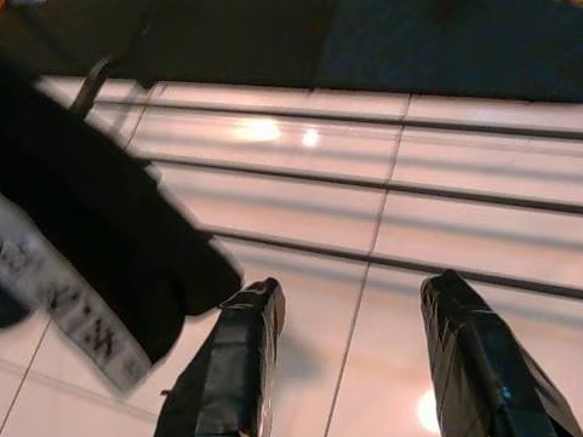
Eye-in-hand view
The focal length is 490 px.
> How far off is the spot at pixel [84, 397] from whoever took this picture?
83.0 centimeters
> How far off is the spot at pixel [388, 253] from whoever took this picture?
77.5 centimeters
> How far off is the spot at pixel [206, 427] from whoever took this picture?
6.2 centimeters
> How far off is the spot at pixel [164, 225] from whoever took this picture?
33.4 centimeters
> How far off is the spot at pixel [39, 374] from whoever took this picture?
87.3 centimeters
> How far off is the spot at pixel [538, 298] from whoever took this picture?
67.9 centimeters
